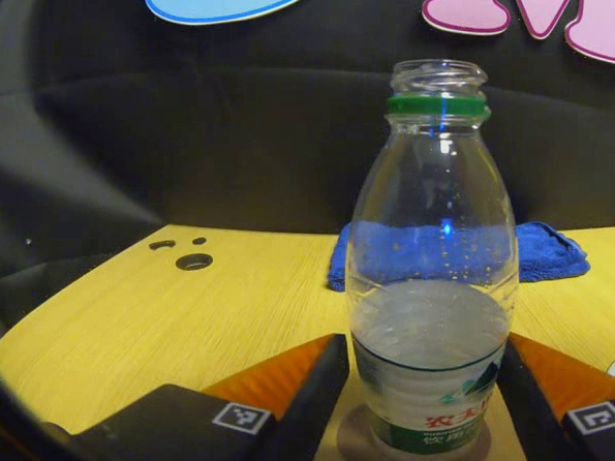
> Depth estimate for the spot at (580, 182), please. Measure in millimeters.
Roughly 388 mm.
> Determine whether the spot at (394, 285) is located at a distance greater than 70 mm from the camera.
yes
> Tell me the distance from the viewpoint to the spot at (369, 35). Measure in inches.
It's about 13.0 in away.
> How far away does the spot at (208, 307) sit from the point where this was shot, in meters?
Depth: 0.352 m.
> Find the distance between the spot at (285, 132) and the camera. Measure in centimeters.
Somewhere near 42.4 cm.
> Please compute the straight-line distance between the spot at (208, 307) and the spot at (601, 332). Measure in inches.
That's roughly 15.8 in.
